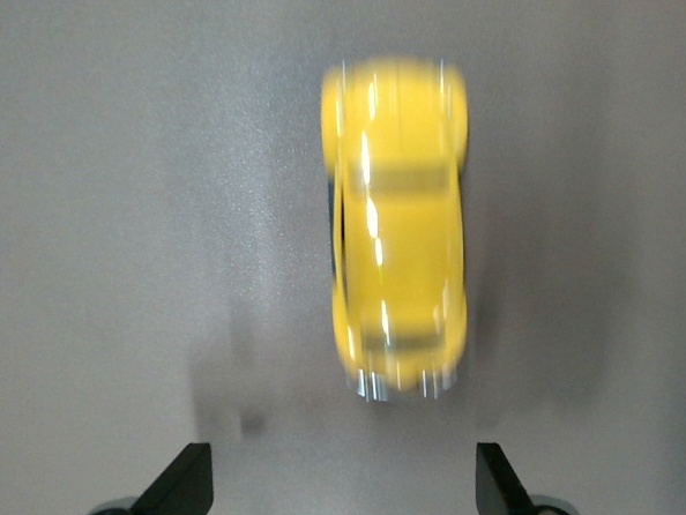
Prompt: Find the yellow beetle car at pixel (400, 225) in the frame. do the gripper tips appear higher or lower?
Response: Lower.

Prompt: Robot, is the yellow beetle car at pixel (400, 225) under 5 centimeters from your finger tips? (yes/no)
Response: No.

